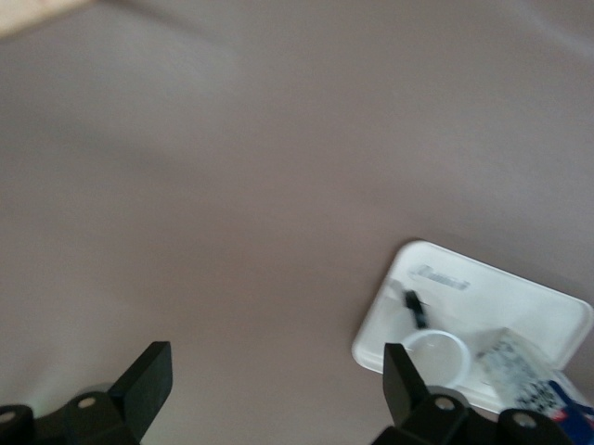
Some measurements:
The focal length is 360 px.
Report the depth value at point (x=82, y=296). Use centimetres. Close to 55.1 cm.
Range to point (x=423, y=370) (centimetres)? 56.4 cm, roughly.
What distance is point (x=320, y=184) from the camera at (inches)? Around 19.4 in.
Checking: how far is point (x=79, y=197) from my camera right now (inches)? Roughly 20.1 in.
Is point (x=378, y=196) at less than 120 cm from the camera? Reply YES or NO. YES
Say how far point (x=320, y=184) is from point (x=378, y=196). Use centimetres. About 8.1 cm apart.
